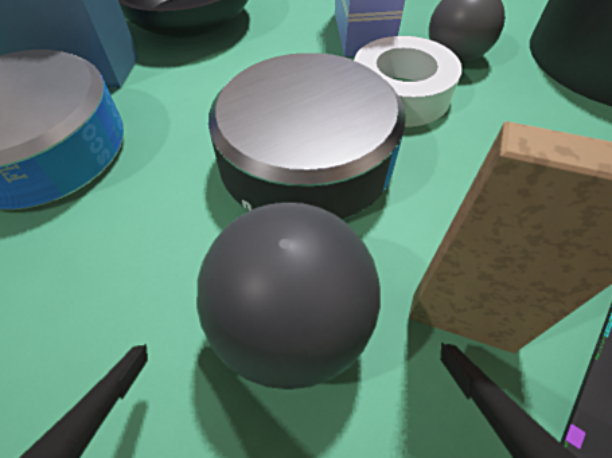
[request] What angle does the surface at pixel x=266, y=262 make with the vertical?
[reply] About 79 degrees
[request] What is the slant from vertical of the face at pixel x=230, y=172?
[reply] About 1 degree
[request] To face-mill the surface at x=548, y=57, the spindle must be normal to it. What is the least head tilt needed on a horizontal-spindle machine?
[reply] About 0 degrees
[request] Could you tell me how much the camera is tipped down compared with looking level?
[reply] About 55 degrees
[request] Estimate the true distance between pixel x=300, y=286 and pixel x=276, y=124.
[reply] About 9 centimeters
